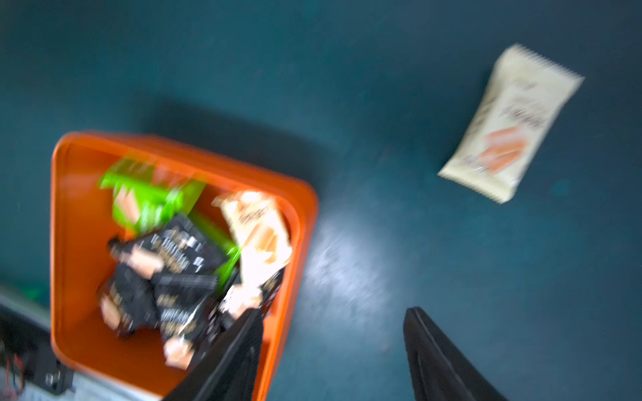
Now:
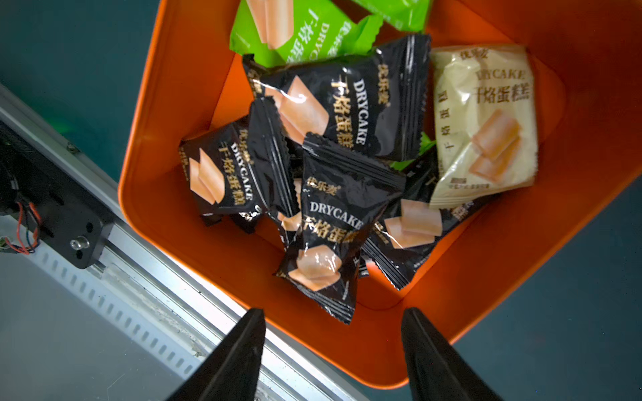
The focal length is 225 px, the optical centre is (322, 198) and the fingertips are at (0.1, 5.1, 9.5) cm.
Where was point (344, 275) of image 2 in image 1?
[198, 350]
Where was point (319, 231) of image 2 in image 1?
[169, 328]
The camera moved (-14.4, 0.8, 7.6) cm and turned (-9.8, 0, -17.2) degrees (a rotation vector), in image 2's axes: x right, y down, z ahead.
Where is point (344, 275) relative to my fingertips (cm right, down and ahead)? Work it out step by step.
Match in image 1: (198, 350)
Lens distortion: small
Without the rotation = (198, 350) rotated by (9.8, 0, 17.2) degrees = (177, 261)
Parallax in x = 177 - 344 = -167 px
Pixels from centre = 177 - 322 = -145 px
Depth = (focal length * move right - pixels from centre * move ahead) / parallax = (225 * (-14.4) - (-145) * 7.6) / (-167) = (-3240 - (-1102)) / (-167) = -2138 / (-167) = 12.8 cm
Right of the camera ≈ 1.3 cm
Down from the camera ≈ 4.1 cm
From the fingertips = (right, down, depth) - fingertips = (1.3, 4.1, 12.8) - (0.1, 5.1, 9.5) = (1.2, -1.0, 3.3) cm
Between the fingers? no
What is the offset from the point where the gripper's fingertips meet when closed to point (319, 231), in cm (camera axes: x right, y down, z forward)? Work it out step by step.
Match in image 1: (169, 328)
Lens distortion: small
Without the rotation = (169, 328) rotated by (9.8, 0, 17.2) degrees = (154, 235)
Parallax in x = 154 - 319 = -165 px
Pixels from centre = 154 - 322 = -168 px
Depth = (focal length * move right - pixels from centre * move ahead) / parallax = (225 * (-14.4) - (-168) * 7.6) / (-165) = (-3240 - (-1276.8)) / (-165) = -1963.2 / (-165) = 11.9 cm
Right of the camera ≈ -0.2 cm
Down from the camera ≈ 1.6 cm
From the fingertips = (right, down, depth) - fingertips = (-0.2, 1.6, 11.9) - (0.1, 5.1, 9.5) = (-0.3, -3.5, 2.4) cm
Between the fingers? no
